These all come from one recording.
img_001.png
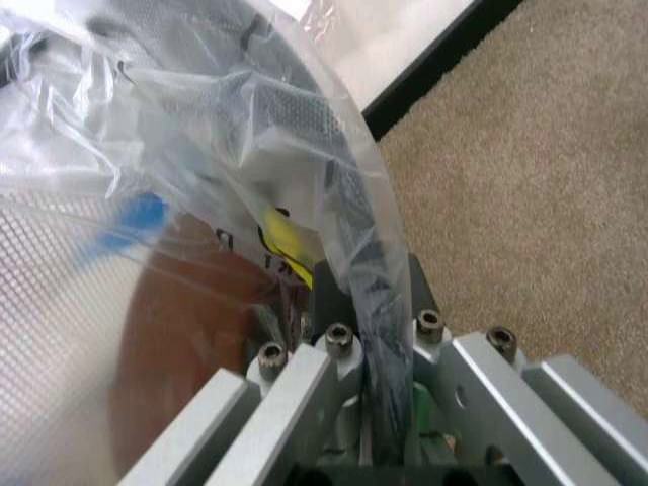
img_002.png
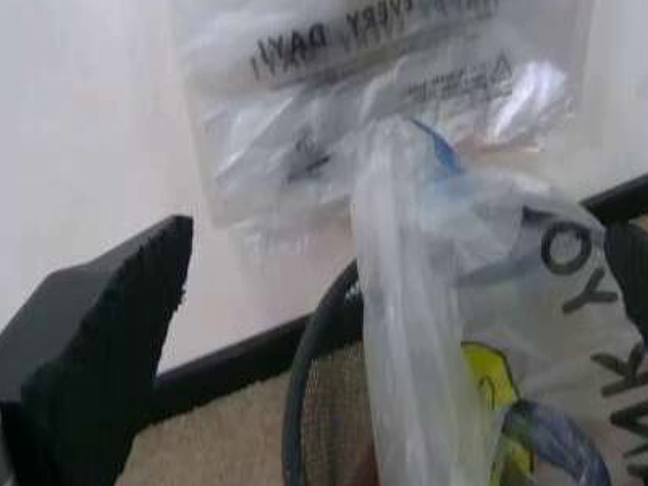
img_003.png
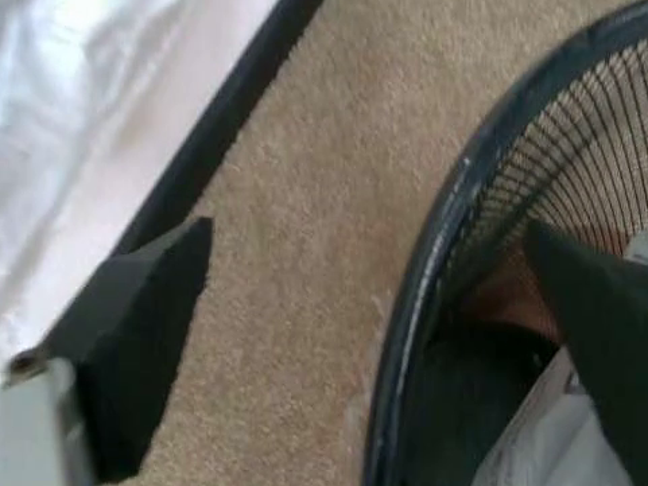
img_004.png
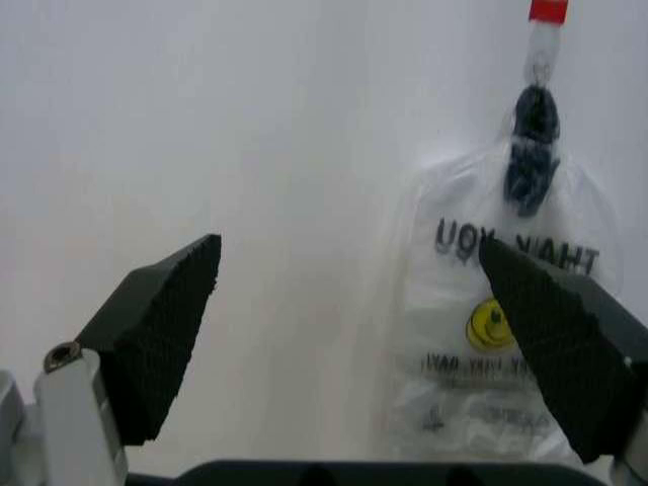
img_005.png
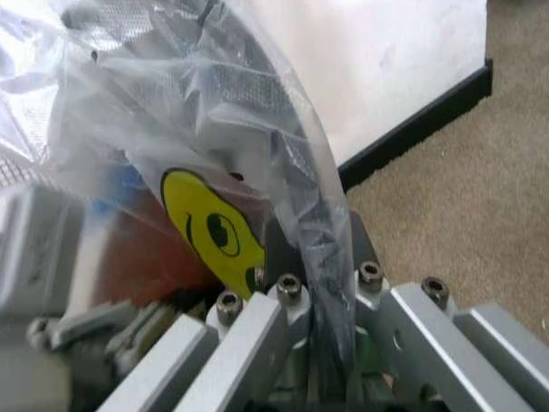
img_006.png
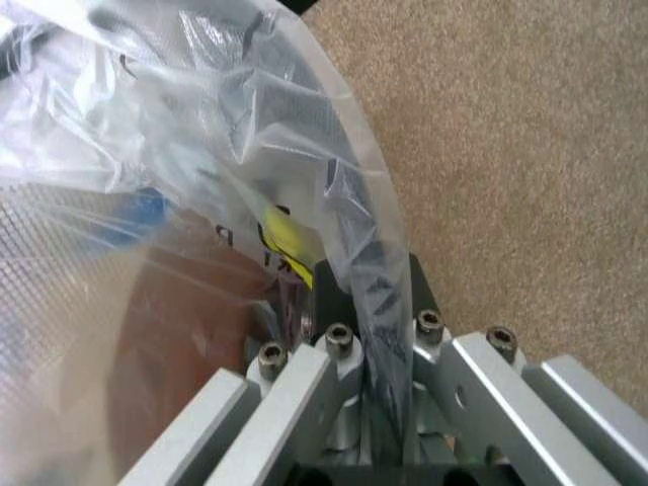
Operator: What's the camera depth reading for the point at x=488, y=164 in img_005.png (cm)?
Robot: 47.7 centimeters
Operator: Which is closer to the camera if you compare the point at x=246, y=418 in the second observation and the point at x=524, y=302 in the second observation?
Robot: the point at x=524, y=302 in the second observation
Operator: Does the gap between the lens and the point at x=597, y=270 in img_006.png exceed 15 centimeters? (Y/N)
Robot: Y
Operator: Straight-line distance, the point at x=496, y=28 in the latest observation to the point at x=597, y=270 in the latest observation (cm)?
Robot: 19.6 centimeters
